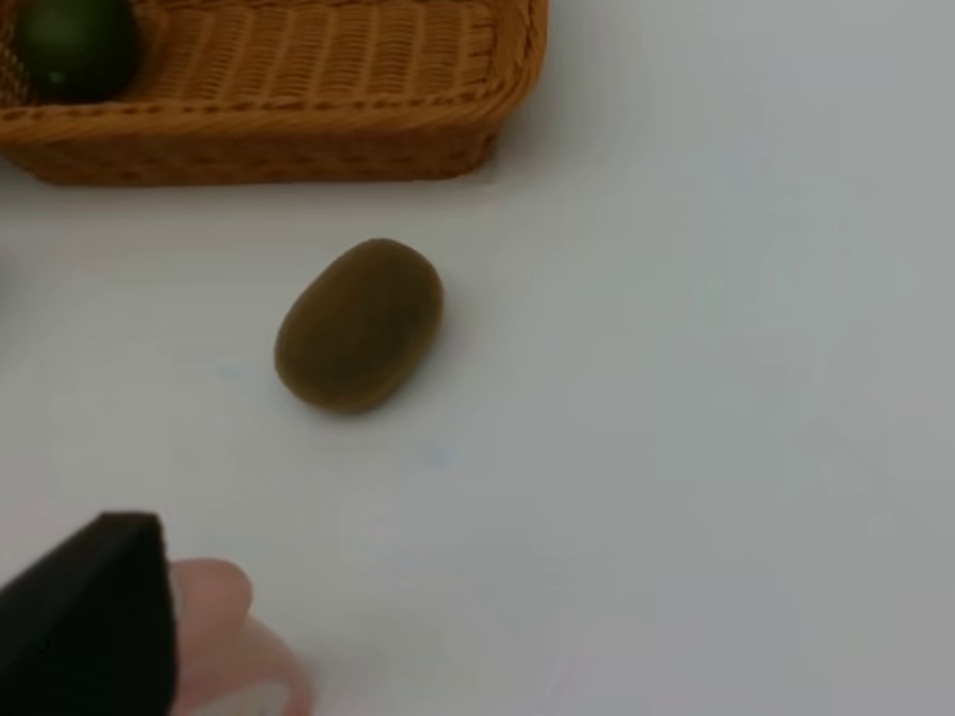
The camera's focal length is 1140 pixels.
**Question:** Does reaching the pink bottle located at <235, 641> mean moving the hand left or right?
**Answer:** Left.

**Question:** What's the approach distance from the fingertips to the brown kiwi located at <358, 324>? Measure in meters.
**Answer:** 0.314 m.

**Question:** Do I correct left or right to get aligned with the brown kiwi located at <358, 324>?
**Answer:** Left.

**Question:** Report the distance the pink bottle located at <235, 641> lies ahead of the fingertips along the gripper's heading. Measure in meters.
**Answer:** 0.179 m.

